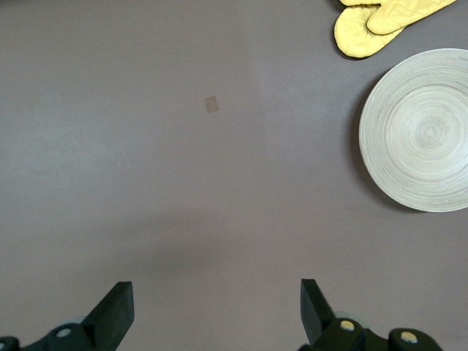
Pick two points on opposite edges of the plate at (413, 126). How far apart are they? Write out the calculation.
Real span ≈ 28.1 cm
Edges: (413, 56), (413, 208)
Span in the image = 208 - 56 = 152 px
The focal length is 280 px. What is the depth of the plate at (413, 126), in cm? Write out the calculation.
Depth = focal length × real span / span in the image = 280 × 28.1 / 152 = 51.8 cm
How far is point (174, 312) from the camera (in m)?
0.611
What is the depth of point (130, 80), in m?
0.570
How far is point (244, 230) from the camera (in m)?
0.587
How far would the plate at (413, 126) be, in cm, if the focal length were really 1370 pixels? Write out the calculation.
Depth = focal length × real span / span in the image = 1370 × 28.1 / 152 = 253.3 cm
